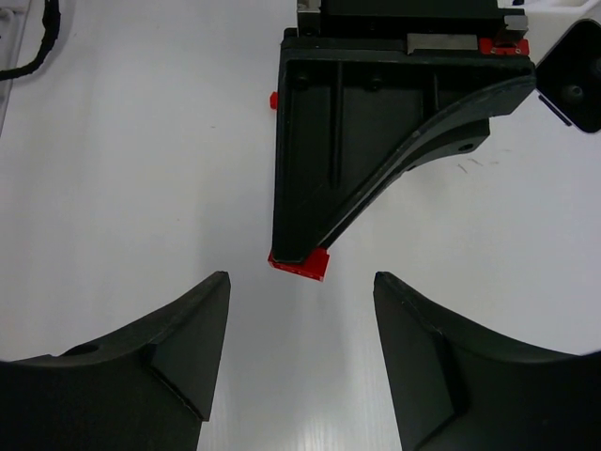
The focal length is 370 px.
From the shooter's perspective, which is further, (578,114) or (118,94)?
(118,94)

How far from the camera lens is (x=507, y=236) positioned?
0.36 m

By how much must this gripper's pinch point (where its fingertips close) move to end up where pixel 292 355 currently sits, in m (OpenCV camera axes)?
(-0.010, 0.085, 0.165)

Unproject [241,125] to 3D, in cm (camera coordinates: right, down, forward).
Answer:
(-6.8, -10.8, 38.0)

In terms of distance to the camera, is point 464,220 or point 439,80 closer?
point 439,80

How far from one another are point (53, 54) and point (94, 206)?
0.19 m

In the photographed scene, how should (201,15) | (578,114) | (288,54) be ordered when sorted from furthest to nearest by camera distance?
(201,15)
(578,114)
(288,54)

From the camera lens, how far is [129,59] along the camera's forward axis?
398mm

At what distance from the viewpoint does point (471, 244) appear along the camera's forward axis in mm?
355

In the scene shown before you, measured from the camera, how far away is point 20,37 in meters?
0.40

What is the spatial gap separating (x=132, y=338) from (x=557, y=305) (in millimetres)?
378

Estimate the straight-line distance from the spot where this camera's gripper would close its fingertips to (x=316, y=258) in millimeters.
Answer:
12

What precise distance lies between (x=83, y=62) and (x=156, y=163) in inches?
5.95

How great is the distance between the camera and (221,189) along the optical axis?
0.36m

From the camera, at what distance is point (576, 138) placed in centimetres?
40.1

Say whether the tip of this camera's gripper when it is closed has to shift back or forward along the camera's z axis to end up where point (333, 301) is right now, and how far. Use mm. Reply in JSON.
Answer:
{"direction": "forward", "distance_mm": 182}

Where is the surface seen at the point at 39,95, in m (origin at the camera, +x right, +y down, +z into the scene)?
(-0.277, -0.139, 0.378)

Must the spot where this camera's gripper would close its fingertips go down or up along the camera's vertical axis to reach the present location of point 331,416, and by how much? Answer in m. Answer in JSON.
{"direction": "down", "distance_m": 0.131}

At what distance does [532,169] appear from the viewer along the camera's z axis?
38.5 cm

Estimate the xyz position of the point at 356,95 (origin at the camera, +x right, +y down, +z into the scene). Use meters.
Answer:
(0.020, -0.055, 0.151)

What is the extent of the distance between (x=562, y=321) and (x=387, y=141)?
0.991 ft

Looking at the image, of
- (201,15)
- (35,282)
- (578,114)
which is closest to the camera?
(578,114)

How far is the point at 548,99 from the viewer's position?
179 mm

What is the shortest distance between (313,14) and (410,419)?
140mm

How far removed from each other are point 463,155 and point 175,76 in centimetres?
31.8

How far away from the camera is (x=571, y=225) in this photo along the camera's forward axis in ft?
1.21

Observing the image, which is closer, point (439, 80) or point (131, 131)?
point (439, 80)
